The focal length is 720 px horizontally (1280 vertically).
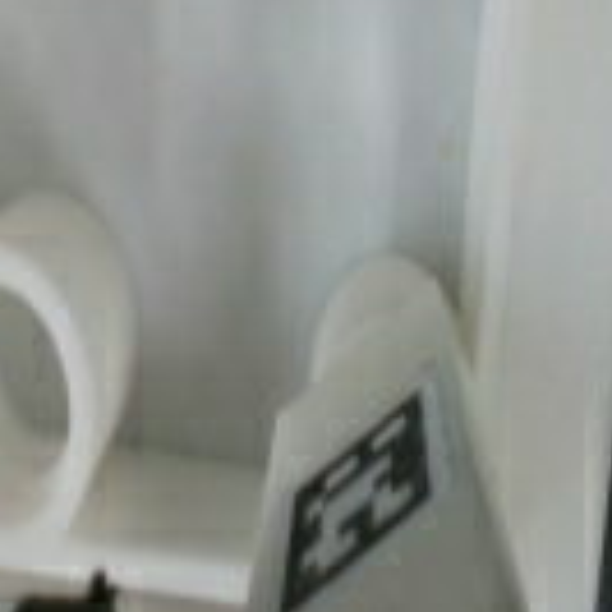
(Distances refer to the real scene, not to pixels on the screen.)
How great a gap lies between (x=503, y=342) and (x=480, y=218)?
14mm

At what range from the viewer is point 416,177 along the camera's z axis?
14.4cm

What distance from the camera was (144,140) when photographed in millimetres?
146

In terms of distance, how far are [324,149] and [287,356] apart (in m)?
0.026

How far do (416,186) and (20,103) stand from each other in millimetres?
78

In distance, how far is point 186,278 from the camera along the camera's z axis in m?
0.150

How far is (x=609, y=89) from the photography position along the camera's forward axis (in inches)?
4.47

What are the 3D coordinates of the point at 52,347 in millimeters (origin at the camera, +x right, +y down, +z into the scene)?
(-51, 5, 153)

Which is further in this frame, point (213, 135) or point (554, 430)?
point (213, 135)

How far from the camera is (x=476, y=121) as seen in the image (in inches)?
5.51

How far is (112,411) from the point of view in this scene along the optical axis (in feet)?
0.468

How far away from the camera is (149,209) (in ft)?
0.487

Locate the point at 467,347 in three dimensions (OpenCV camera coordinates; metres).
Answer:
(0.031, 0.004, 0.136)

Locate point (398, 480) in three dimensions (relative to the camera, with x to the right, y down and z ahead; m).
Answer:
(0.012, 0.012, 0.091)

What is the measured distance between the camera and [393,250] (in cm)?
14.7

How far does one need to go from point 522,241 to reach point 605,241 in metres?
0.014

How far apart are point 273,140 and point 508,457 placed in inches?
2.25

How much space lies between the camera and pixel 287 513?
0.105 meters

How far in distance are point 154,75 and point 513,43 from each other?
0.228 ft

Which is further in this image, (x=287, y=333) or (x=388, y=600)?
(x=287, y=333)

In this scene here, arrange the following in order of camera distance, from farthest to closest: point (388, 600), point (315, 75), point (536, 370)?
point (315, 75) → point (536, 370) → point (388, 600)

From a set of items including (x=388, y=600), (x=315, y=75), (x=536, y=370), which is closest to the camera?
(x=388, y=600)
